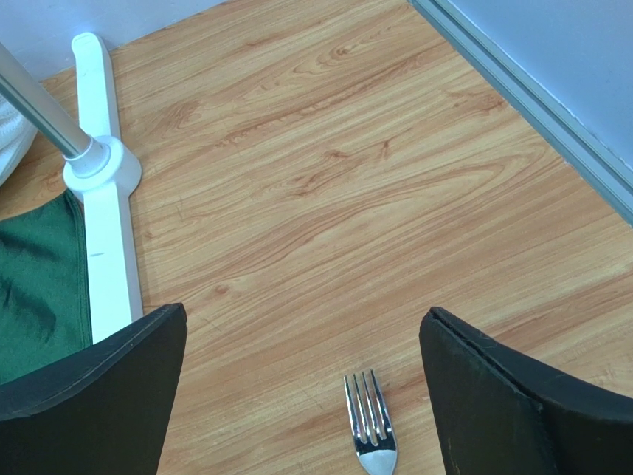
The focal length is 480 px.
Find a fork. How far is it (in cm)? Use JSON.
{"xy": [372, 434], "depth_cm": 26.8}
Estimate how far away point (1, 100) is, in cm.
39.0
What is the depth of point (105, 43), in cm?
49.9
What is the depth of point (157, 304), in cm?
33.9
